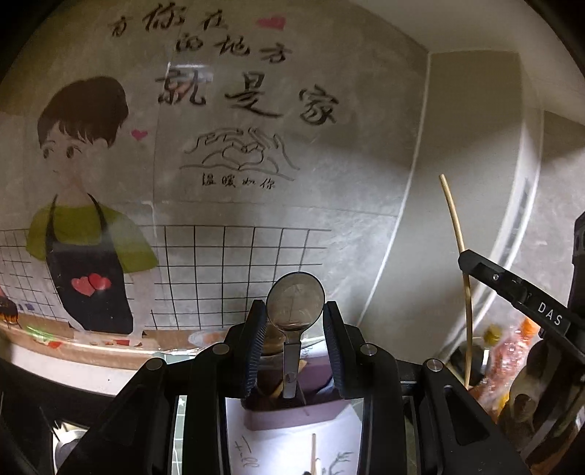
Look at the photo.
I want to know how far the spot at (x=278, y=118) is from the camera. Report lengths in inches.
About 9.5 inches.
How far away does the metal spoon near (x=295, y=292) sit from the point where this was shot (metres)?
Estimated at 0.125 metres.
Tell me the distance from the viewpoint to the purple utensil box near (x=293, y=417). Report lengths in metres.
Looks like 0.280 metres.
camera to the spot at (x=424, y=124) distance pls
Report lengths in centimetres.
30.6 centimetres, roughly.
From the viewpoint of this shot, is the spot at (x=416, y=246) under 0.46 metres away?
Yes.
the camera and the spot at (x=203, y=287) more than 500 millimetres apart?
No.
